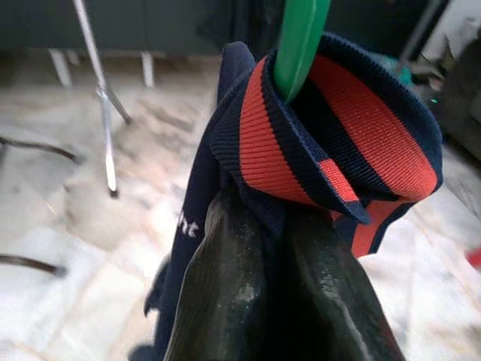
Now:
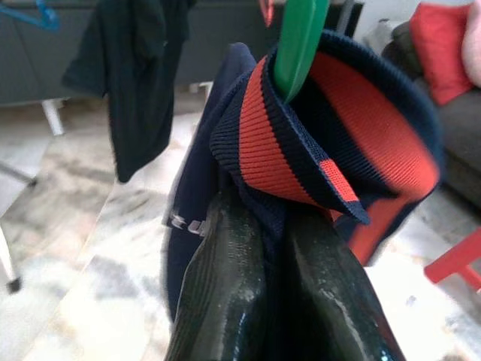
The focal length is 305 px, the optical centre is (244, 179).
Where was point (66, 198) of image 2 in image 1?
[153, 137]
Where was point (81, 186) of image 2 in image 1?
[165, 129]
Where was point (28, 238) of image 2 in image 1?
[123, 161]
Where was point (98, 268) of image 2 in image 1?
[176, 194]
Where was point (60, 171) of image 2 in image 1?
[149, 115]
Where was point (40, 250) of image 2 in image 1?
[132, 171]
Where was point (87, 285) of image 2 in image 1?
[168, 204]
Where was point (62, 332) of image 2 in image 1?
[148, 233]
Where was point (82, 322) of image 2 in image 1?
[163, 230]
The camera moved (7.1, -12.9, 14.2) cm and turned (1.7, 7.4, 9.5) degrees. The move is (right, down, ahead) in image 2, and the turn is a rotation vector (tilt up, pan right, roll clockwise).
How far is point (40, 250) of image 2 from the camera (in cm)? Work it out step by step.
Same point in image 1: (132, 171)
Lens distortion: small
With the camera's turn undone = (132, 171) rotated by (-1.7, -7.4, -9.5) degrees = (86, 203)
Parallax in y = 203 - 250 = -47 px
Pixels from centre = 203 - 179 = 24 px
Depth = (focal length · move down - pixels from centre · move ahead) / parallax = (305 · (-12.9) - 24 · 14.2) / (-47) = (-3934.5 - 340.8) / (-47) = -4275.3 / (-47) = 91.0 cm
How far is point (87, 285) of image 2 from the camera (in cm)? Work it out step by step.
Same point in image 1: (168, 204)
Lens distortion: small
With the camera's turn undone = (168, 204) rotated by (-1.7, -7.4, -9.5) degrees = (131, 230)
Parallax in y = 230 - 285 = -55 px
Pixels from centre = 230 - 179 = 51 px
Depth = (focal length · move down - pixels from centre · move ahead) / parallax = (305 · (-12.9) - 51 · 14.2) / (-55) = (-3934.5 - 724.2) / (-55) = -4658.7 / (-55) = 84.7 cm
